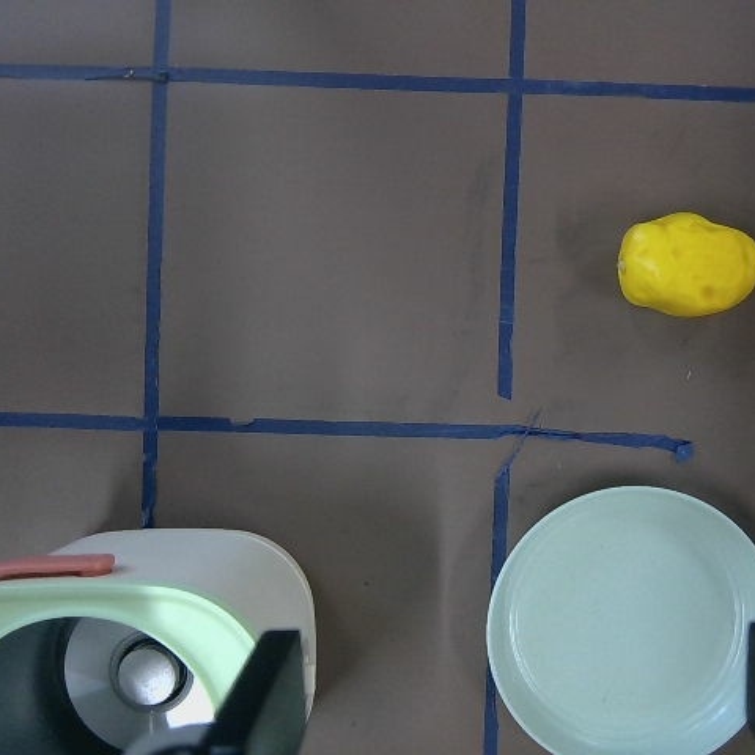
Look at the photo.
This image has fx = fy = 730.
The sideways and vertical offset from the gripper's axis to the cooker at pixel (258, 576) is 13.4 cm to the left and 8.2 cm down.
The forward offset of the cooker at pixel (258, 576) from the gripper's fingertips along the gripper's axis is 25.8 cm.
